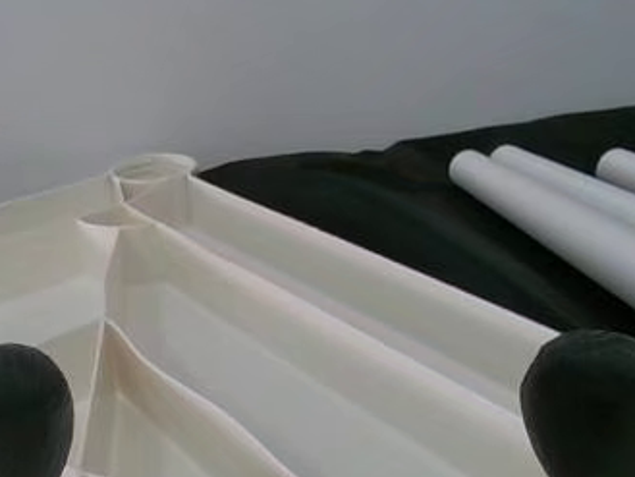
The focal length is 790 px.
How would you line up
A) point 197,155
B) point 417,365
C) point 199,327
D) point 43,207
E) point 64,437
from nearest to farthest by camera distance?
point 64,437
point 417,365
point 199,327
point 43,207
point 197,155

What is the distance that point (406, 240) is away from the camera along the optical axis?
44.8 centimetres

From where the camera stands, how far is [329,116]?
600 millimetres

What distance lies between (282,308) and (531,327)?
0.10m

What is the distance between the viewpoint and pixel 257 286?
35.6 centimetres

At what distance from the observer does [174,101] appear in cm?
55.0

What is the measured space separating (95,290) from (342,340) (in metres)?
0.14

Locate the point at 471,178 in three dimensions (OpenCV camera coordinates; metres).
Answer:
(0.099, -0.037, 0.530)

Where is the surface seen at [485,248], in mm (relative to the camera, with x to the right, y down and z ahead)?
(91, 6, 444)

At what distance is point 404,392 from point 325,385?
0.117 feet

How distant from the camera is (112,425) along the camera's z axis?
27.5 centimetres

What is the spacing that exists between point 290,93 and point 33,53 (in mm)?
180

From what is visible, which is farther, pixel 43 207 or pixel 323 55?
pixel 323 55

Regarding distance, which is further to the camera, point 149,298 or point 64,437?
point 149,298

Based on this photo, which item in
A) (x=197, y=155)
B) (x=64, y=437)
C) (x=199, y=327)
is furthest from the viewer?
(x=197, y=155)

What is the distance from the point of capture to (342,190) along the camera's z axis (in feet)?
1.69

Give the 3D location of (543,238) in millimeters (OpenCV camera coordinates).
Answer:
(122, 1, 446)

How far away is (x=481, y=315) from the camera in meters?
0.32

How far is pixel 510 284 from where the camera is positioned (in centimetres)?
39.8

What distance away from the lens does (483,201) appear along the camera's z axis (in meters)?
0.51

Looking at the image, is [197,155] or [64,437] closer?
[64,437]

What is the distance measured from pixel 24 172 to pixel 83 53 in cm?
9.0

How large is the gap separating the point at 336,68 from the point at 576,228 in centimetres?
23.1
